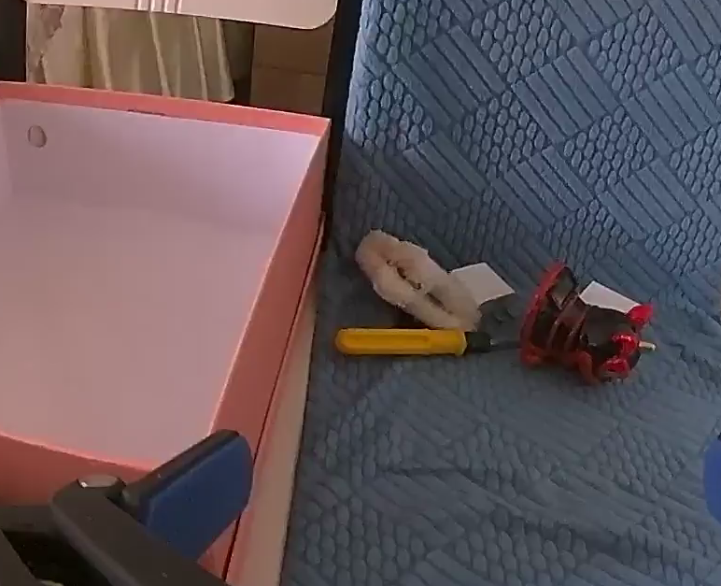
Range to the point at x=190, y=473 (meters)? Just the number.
0.117
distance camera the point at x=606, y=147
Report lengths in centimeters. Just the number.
55.1
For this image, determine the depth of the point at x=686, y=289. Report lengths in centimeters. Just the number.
61.6
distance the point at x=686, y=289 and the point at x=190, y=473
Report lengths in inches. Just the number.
23.8
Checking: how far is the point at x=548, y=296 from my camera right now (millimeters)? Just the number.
518
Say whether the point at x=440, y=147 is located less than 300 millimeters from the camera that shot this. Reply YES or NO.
NO
